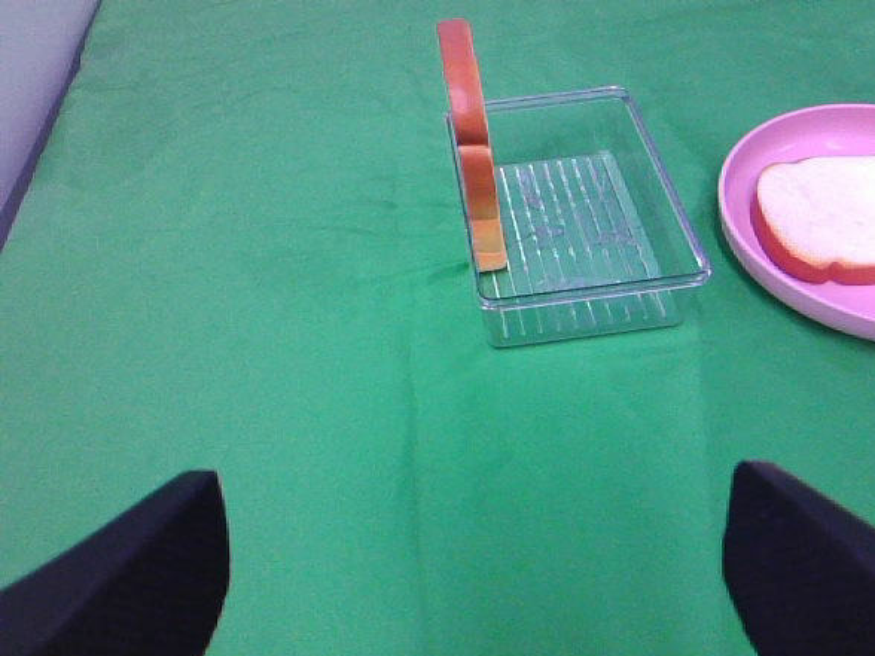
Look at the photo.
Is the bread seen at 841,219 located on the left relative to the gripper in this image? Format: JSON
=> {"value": false}
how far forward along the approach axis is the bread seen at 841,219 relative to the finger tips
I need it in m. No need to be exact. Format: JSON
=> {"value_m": 0.35}
